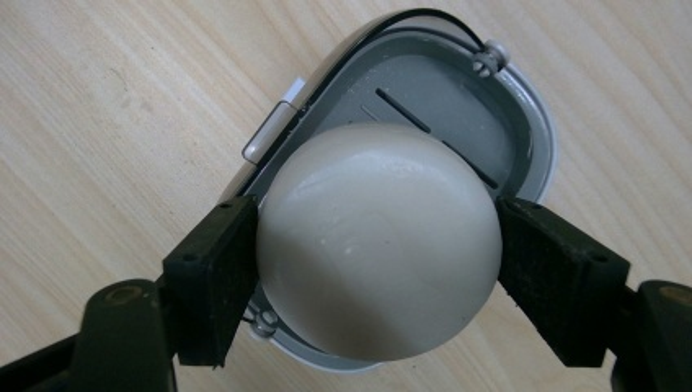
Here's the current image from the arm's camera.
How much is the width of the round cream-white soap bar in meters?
roughly 0.055 metres

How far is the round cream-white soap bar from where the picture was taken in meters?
roughly 0.075 metres

